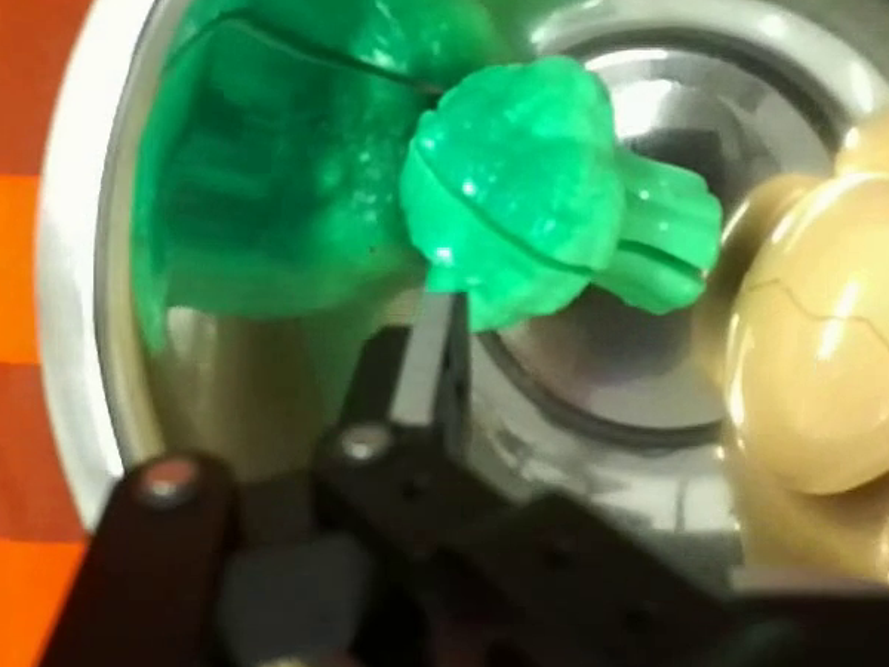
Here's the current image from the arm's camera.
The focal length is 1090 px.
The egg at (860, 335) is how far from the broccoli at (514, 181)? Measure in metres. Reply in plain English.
The vector from the broccoli at (514, 181) to the egg at (860, 335) has a length of 0.067 metres.
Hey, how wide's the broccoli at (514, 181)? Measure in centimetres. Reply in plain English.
Side to side, the width of the broccoli at (514, 181) is about 5.8 centimetres.
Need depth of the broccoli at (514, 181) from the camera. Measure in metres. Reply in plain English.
The camera is separated from the broccoli at (514, 181) by 0.186 metres.
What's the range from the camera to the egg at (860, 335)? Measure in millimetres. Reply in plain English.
The distance between the lens and the egg at (860, 335) is 193 millimetres.
